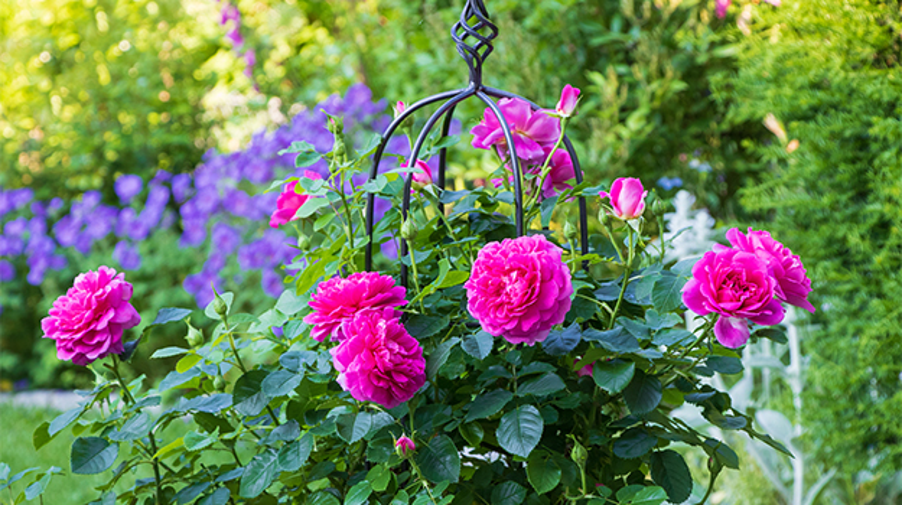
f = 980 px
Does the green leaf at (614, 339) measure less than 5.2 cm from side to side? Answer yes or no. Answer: Yes.
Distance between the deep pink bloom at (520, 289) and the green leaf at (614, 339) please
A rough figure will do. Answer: About 11 cm.
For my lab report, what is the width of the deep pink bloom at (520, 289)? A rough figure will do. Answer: About 9 cm.
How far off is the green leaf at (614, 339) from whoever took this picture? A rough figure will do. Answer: About 87 cm.
